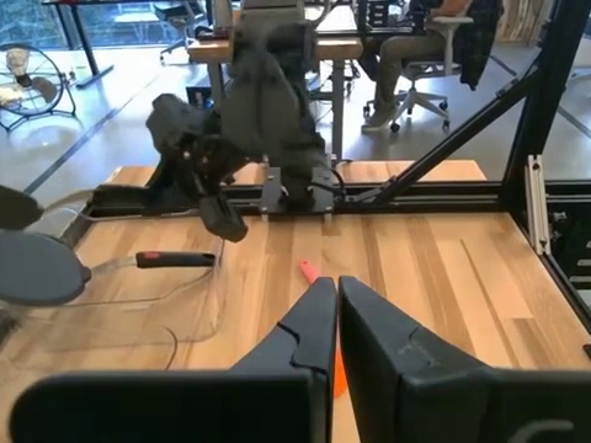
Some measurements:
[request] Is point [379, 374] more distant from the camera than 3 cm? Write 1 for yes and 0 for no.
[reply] 1
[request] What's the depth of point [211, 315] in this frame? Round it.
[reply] 52 cm
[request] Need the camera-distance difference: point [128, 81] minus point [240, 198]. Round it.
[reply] 326 cm
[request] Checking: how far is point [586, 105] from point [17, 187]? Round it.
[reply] 417 cm
